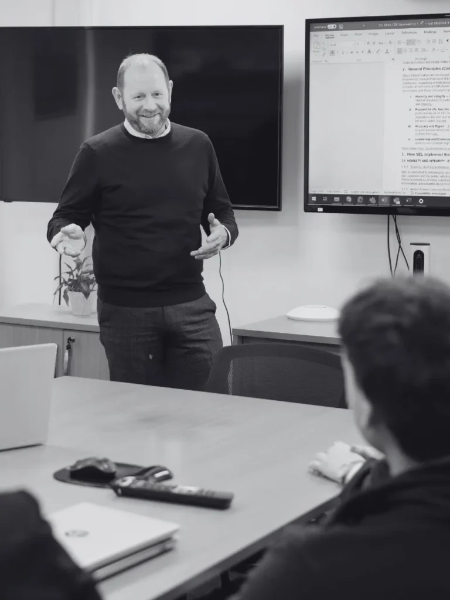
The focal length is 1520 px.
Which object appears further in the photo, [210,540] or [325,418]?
[325,418]

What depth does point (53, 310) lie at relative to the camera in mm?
7548

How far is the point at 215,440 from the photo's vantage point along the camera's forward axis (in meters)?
3.28

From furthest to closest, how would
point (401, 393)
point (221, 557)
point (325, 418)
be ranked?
point (325, 418) → point (221, 557) → point (401, 393)

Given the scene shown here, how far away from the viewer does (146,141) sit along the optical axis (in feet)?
17.2

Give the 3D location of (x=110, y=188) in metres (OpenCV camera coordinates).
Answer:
(-0.39, -0.38, 5.15)

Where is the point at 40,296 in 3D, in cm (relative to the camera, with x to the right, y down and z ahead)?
(-99, -2, 821)

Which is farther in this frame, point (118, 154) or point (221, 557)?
point (118, 154)

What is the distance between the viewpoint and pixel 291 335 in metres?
5.91

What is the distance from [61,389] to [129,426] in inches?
27.8

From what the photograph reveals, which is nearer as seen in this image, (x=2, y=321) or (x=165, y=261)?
(x=165, y=261)

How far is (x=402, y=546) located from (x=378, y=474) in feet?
3.51

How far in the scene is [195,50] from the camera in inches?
271

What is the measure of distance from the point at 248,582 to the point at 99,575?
474mm

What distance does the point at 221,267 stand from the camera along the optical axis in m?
7.36

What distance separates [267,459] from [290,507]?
0.46 m

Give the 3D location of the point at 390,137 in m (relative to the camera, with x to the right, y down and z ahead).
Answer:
(0.69, -0.68, 6.38)

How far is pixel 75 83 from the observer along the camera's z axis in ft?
23.8

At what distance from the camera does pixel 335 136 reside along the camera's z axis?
6563 mm

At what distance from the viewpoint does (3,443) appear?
10.1 feet

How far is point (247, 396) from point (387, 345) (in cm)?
262

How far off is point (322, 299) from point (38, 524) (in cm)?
605

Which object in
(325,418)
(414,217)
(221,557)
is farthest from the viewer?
(414,217)
